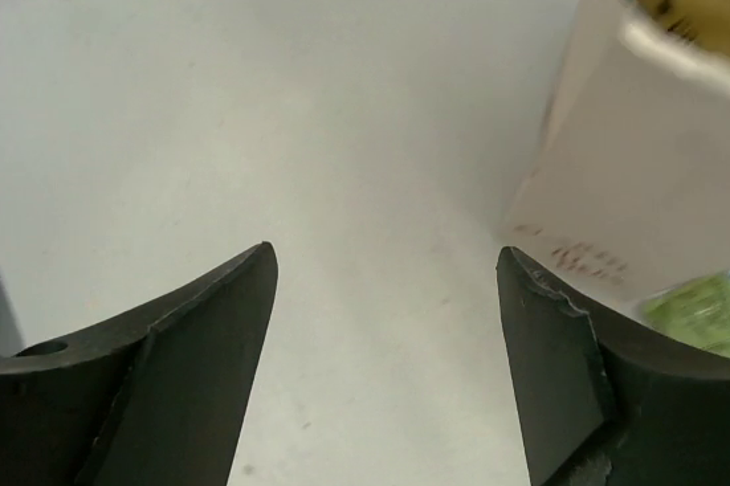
Query: find the forward offset of the light-green packet at pixel x=721, y=313 from the fingertips along the tool axis
Measure in centimetres. Format: JSON
Result: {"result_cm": 9.0}
Query: Along the approach direction, how far is the upright paper bag at pixel x=673, y=160 past the fingertips in centimetres? Format: JSON
Result: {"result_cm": 6.0}
Query: The upright paper bag at pixel x=673, y=160, left of the hand or right of it? Format: JSON
Result: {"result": "right"}
